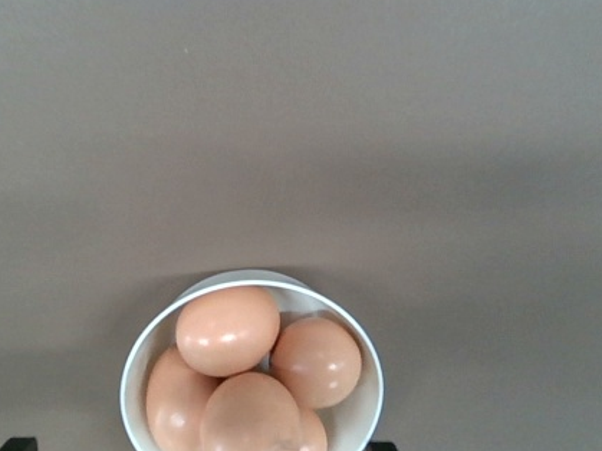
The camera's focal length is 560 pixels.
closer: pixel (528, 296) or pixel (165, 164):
pixel (165, 164)
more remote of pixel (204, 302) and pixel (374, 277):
pixel (374, 277)
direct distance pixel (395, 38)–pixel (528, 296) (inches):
5.9
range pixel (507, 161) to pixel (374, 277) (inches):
3.3
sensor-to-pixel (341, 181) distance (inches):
10.7
